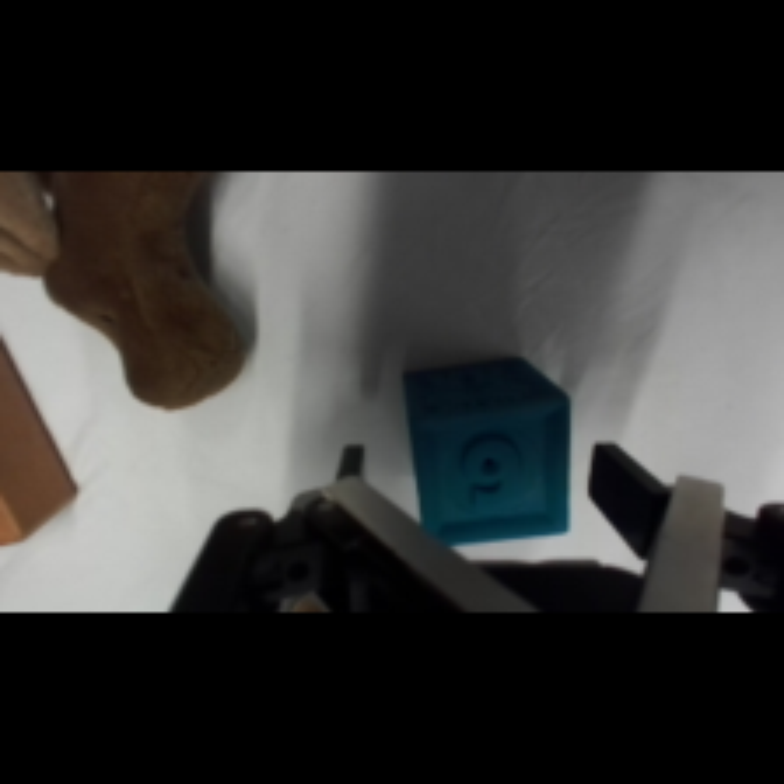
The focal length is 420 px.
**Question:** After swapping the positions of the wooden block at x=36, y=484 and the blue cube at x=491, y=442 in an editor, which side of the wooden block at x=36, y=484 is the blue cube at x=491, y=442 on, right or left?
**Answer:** left

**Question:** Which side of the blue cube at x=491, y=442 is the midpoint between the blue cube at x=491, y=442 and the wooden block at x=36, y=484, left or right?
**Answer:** left

